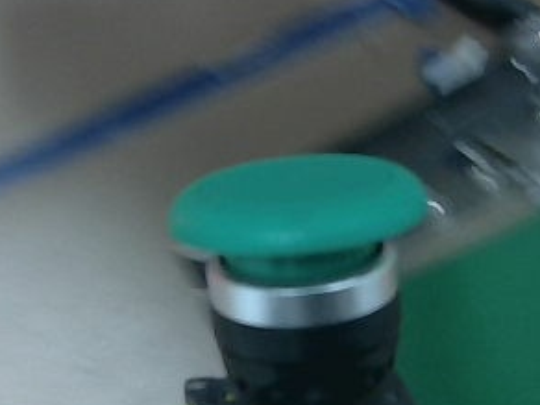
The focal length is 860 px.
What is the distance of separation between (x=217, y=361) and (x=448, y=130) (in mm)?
118

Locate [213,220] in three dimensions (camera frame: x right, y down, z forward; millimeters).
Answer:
(-9, 3, 132)

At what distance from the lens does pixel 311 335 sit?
0.421 feet

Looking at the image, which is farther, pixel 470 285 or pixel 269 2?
pixel 269 2

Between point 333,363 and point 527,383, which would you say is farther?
point 527,383

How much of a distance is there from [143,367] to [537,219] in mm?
139

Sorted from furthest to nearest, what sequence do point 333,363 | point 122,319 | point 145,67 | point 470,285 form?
point 122,319
point 145,67
point 470,285
point 333,363

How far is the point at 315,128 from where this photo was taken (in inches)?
10.48

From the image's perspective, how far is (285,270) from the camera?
130 millimetres

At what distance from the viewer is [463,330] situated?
0.214 metres

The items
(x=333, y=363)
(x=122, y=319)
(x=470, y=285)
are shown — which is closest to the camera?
(x=333, y=363)

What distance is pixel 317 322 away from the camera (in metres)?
0.128

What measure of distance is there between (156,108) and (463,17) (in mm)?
97

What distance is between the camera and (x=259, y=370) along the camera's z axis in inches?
5.20

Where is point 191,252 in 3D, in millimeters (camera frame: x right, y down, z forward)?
(-13, 9, 146)

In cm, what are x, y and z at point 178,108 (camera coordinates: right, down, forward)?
(-2.7, -2.8, 25.4)

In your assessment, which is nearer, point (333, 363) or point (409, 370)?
point (333, 363)

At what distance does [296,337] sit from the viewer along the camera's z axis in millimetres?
128

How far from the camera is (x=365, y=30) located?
25.9cm

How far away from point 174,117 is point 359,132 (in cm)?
5.9

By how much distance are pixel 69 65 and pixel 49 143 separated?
0.023m

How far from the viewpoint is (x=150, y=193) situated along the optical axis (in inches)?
10.27
